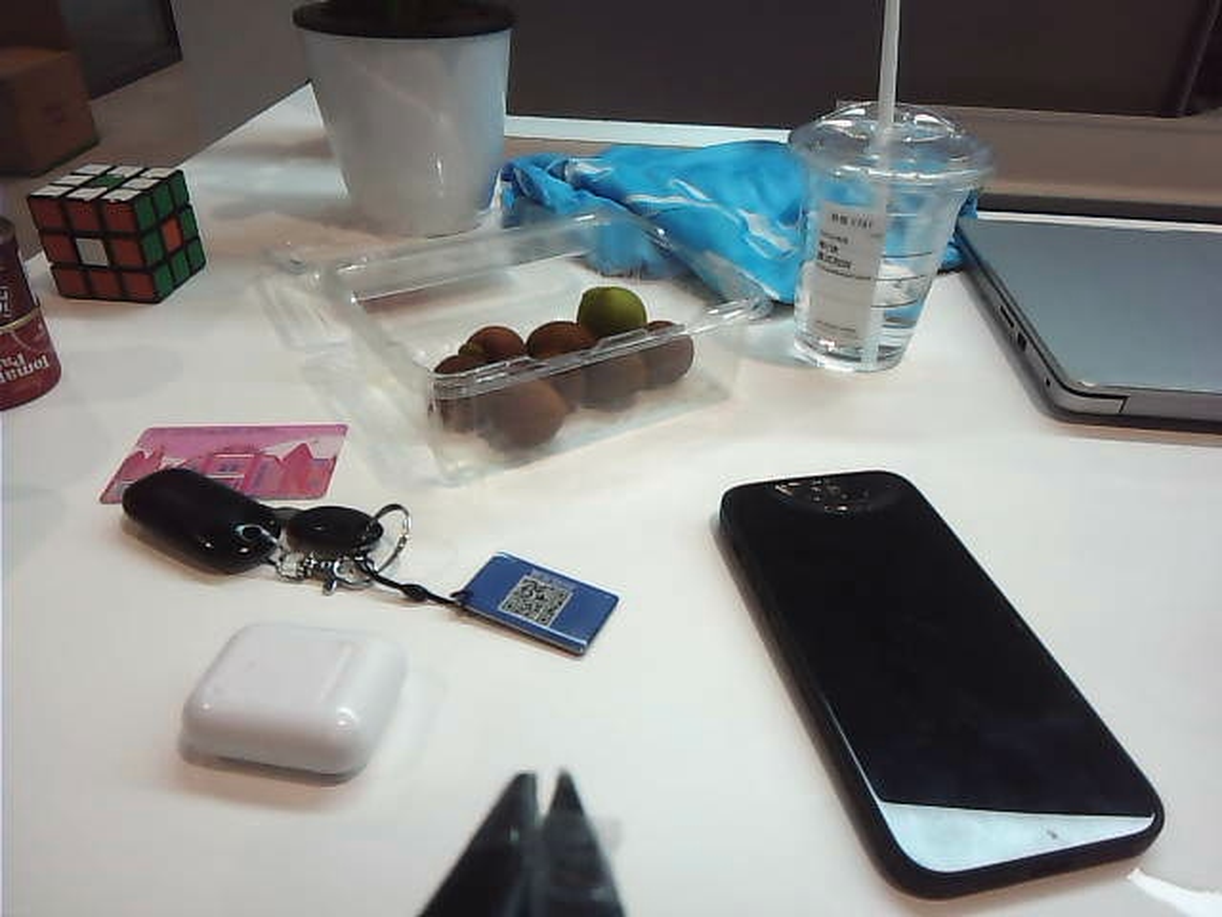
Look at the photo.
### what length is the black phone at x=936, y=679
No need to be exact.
Approximately 16 centimeters.

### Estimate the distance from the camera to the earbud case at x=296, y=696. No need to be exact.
It's 24 centimeters away.

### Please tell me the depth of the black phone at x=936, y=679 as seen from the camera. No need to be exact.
Roughly 27 centimeters from the viewpoint.

